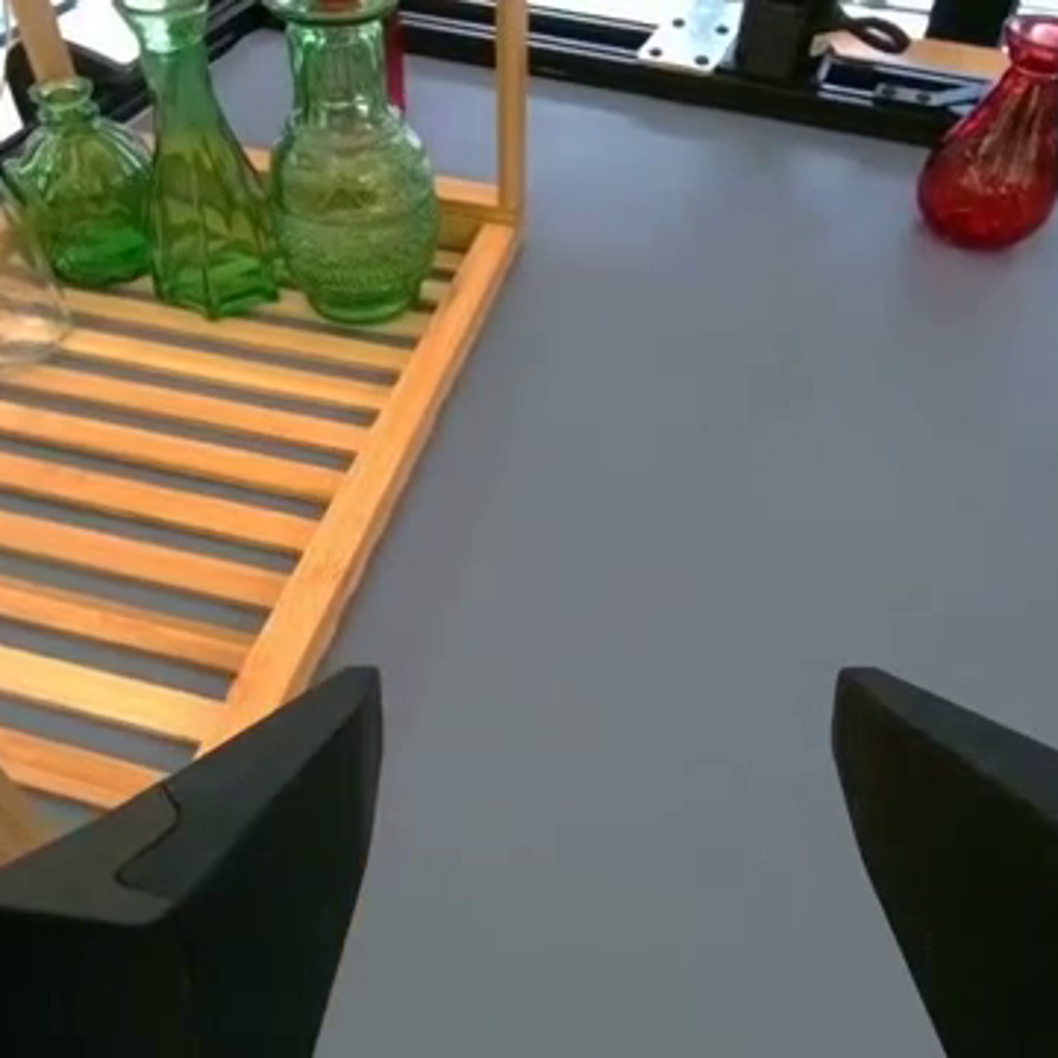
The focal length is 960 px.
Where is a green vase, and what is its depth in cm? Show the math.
Location: (80, 166)
Edges: (77, 77), (77, 283)
Size in pixels = 283 - 77 = 206 px
Real size ≈ 9.0 cm
Distance from the camera = focal length * real size / size in pixels = 960 * 9.0 / 206 = 41.9 cm
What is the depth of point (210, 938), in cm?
6.1
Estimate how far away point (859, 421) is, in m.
0.401
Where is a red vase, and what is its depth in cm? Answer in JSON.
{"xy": [994, 163], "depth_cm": 47.2}
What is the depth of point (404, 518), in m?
0.357
